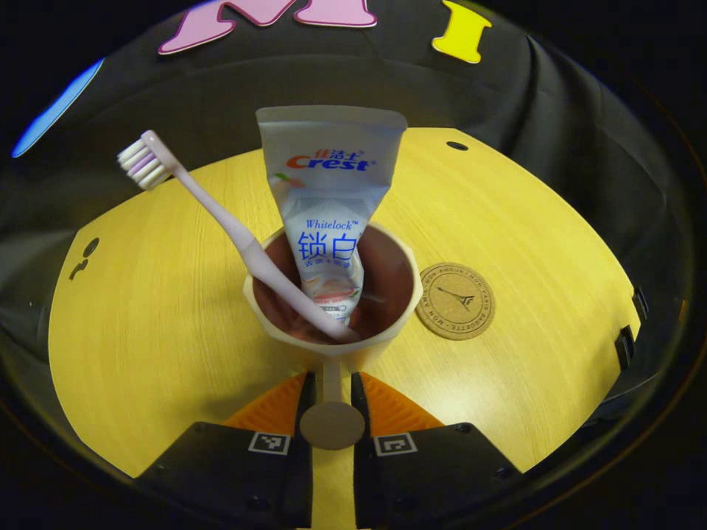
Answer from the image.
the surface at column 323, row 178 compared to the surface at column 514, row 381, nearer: the surface at column 323, row 178
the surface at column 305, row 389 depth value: 10.9 cm
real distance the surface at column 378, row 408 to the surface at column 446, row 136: 65.0 cm
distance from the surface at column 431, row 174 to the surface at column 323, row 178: 35.2 cm
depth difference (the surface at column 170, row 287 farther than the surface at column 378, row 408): 12.1 cm
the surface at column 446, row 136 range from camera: 49.4 cm
